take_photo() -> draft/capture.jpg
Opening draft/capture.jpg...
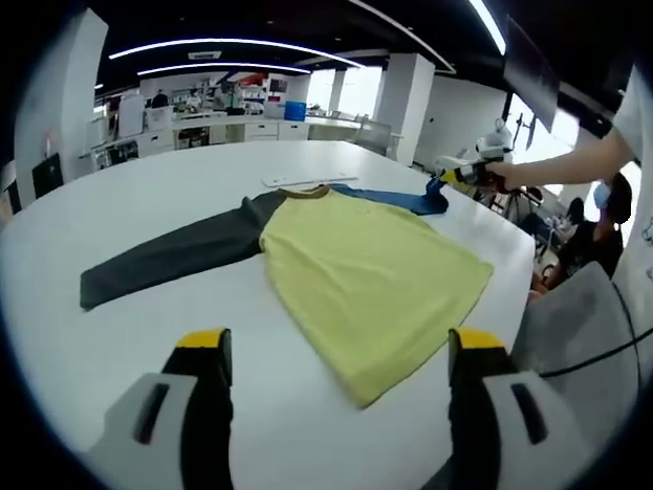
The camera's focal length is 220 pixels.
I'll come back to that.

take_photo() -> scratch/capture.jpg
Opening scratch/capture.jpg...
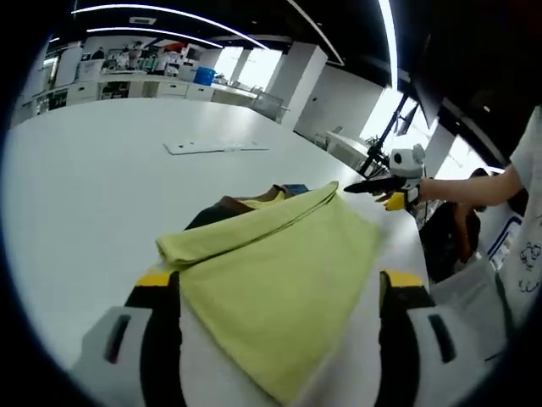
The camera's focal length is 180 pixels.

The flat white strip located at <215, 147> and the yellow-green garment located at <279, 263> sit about 0.30 m from each other.
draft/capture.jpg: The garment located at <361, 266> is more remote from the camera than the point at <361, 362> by 0.12 m.
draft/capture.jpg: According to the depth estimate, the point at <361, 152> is 1.05 m from the camera.
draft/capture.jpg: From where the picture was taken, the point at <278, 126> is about 2.19 m away.
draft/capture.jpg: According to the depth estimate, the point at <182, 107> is 3.82 m from the camera.
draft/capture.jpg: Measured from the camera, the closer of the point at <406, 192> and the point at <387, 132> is the point at <406, 192>.
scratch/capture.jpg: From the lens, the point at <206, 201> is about 0.23 m away.
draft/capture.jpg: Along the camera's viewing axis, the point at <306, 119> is 2.75 m out.
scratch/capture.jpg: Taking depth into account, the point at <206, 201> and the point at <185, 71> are 2.86 m apart.
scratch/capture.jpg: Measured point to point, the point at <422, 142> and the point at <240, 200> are 4.94 m apart.
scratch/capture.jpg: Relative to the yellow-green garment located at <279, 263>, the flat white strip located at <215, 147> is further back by 0.19 m.
